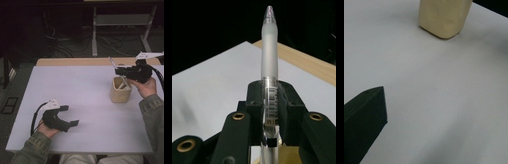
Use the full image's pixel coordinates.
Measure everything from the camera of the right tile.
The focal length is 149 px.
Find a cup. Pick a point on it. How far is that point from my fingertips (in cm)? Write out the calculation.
Where the fingertips would meet: at (457, 91), depth ≈ 11.4 cm
Cup: at (446, 16), depth ≈ 26.5 cm
Forward = object depth − fingertip depth = 26.5 − 11.4 = 15.1 cm
Right of the fingertips ≈ -0.8 cm
Down from the fingertips ≈ -12.5 cm
Distance = √(forward² + right² + down²) = √(15.1² + (-0.8)² + (-12.5)²) = 19.6 cm
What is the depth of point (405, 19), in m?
0.323
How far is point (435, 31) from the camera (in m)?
0.291
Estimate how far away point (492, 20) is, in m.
0.454
